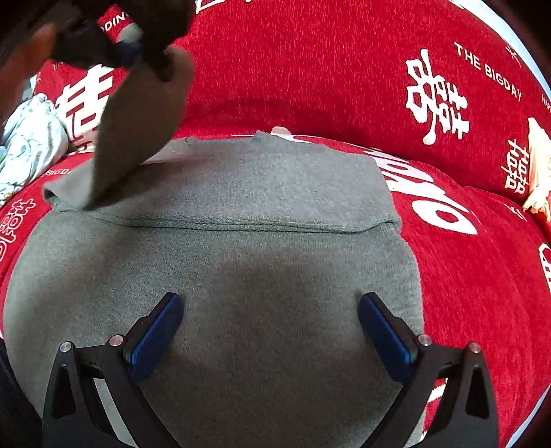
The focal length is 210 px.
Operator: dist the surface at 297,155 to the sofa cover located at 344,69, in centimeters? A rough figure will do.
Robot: about 20 centimeters
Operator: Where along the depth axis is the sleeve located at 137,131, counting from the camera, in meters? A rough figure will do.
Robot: about 0.13 meters
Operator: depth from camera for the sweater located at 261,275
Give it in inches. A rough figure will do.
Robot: about 5 inches
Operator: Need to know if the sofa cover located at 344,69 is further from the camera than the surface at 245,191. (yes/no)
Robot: yes
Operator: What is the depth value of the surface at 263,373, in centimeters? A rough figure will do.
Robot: about 8 centimeters
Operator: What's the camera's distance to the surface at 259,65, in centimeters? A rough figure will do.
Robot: about 27 centimeters
